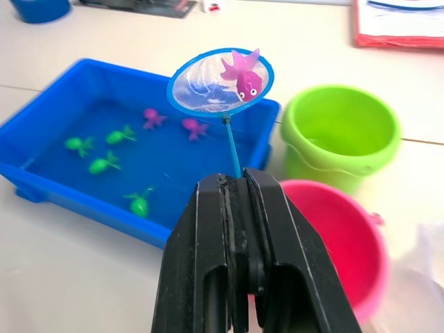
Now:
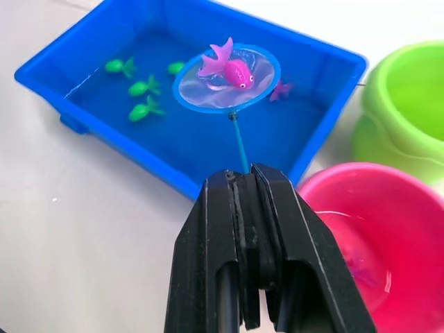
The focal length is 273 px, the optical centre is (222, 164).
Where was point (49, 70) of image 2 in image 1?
[4, 146]
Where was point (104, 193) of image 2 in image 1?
[67, 255]
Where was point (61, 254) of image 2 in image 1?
[23, 328]
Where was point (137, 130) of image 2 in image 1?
[95, 190]
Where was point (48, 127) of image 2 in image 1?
[3, 202]
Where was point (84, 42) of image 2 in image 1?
[37, 118]
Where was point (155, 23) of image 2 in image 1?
[103, 95]
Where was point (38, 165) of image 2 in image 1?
out of view
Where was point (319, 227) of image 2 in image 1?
on the gripper
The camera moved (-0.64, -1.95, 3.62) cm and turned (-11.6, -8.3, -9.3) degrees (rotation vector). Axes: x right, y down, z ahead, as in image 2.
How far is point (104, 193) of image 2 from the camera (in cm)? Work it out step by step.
Match in image 1: (67, 255)
Lens distortion: small
Corrected for the turn = (67, 255) rotated by (11.6, 8.3, 9.3) degrees = (113, 173)
Disparity in y = 173 - 193 = -20 px
Pixels from centre = 173 - 164 = 9 px
Depth = (focal length * move down - pixels from centre * move ahead) / disparity = (273 * (-1.95) - 9 * 3.62) / (-20) = (-532.35 - 32.58) / (-20) = -564.93 / (-20) = 28.2 cm
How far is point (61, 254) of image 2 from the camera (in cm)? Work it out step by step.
Match in image 1: (23, 328)
Lens distortion: small
Corrected for the turn = (23, 328) rotated by (11.6, 8.3, 9.3) degrees = (75, 225)
Disparity in y = 225 - 254 = -29 px
Pixels from centre = 225 - 164 = 61 px
Depth = (focal length * move down - pixels from centre * move ahead) / disparity = (273 * (-1.95) - 61 * 3.62) / (-29) = (-532.35 - 220.82) / (-29) = -753.17 / (-29) = 26.0 cm
